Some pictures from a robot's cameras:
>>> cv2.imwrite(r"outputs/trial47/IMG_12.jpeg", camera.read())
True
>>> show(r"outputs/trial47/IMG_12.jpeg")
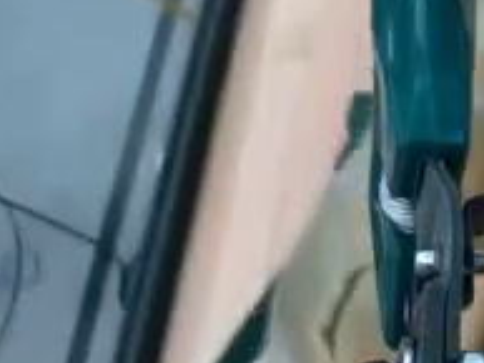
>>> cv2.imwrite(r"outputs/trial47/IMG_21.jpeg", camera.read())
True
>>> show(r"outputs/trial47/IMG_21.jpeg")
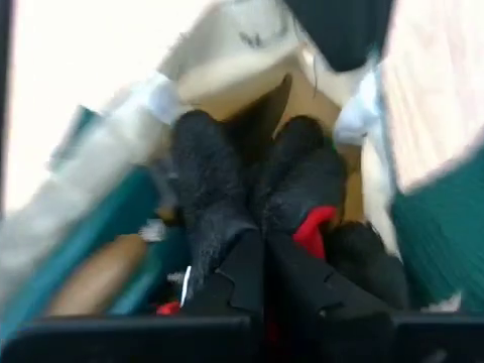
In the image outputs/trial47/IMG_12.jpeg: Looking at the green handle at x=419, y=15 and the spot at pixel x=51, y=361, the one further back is the spot at pixel x=51, y=361.
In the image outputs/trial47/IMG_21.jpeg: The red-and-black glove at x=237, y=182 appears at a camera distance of 0.11 m.
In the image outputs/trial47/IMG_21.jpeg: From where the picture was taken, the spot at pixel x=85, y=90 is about 0.28 m away.
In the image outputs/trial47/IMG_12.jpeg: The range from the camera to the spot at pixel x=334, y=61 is 0.47 m.
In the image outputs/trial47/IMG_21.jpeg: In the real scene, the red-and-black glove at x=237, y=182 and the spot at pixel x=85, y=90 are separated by 0.23 m, point to point.
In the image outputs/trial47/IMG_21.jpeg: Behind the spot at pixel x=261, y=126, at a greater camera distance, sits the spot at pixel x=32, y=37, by 0.17 m.
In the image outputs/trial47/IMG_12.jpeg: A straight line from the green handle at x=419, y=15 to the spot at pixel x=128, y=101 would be 2.05 m long.
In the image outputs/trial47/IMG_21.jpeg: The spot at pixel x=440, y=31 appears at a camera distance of 0.20 m.
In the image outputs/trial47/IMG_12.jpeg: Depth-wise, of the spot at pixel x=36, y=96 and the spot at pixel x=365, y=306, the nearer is the spot at pixel x=365, y=306.
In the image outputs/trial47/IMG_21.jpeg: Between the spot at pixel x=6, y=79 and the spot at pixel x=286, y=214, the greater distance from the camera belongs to the spot at pixel x=6, y=79.
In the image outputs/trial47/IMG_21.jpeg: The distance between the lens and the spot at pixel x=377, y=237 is 0.10 m.
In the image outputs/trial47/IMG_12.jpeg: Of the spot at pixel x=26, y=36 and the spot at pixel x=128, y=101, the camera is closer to the spot at pixel x=128, y=101.
